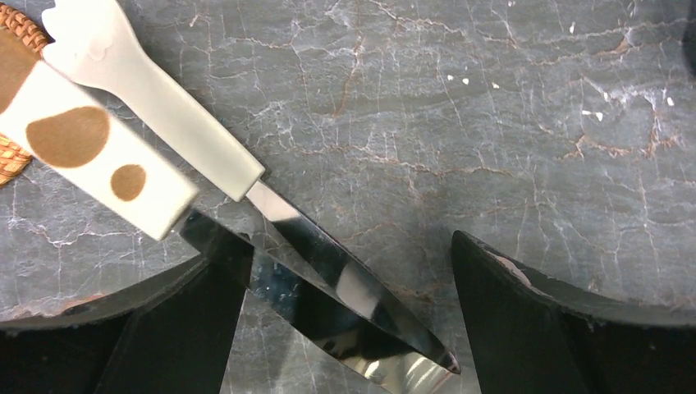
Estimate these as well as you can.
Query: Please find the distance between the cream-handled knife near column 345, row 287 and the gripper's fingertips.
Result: 0.019 meters, roughly.
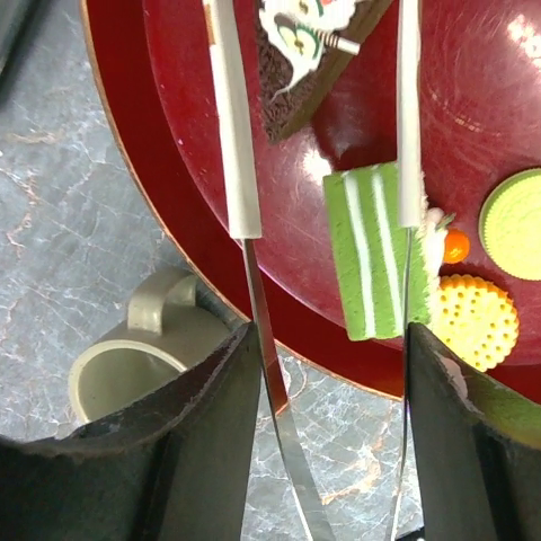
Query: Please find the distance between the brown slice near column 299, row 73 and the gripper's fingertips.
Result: 0.078 meters, roughly.
